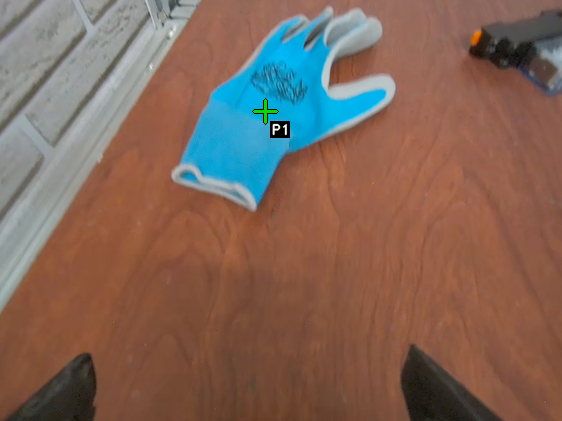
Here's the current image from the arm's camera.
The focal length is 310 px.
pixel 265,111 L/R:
right
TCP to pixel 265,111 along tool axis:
6.8in
